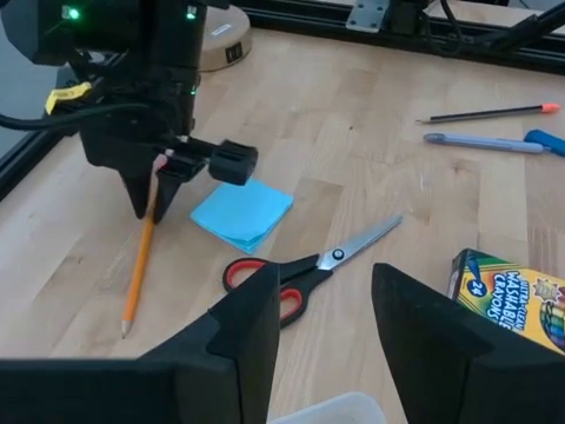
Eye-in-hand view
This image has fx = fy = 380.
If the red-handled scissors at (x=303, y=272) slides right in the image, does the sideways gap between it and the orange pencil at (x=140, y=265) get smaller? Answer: no
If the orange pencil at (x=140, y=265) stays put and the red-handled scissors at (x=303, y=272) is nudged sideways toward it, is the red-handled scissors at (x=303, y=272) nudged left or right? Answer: left
